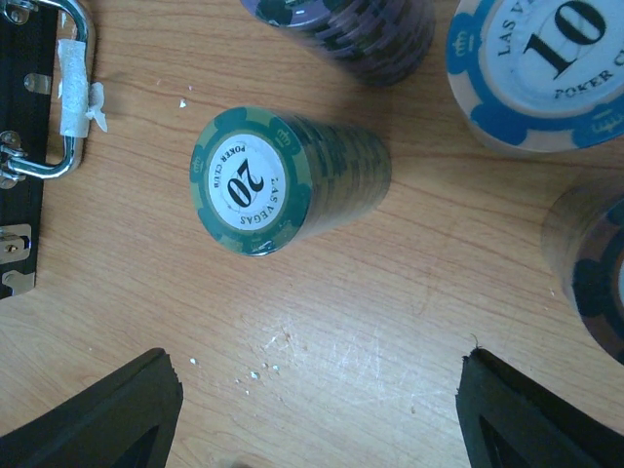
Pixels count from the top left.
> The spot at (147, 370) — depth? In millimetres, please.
78 millimetres.
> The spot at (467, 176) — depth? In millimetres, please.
140 millimetres.
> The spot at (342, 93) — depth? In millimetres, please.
156 millimetres.
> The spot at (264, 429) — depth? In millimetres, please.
200 millimetres.
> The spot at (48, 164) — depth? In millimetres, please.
226 millimetres.
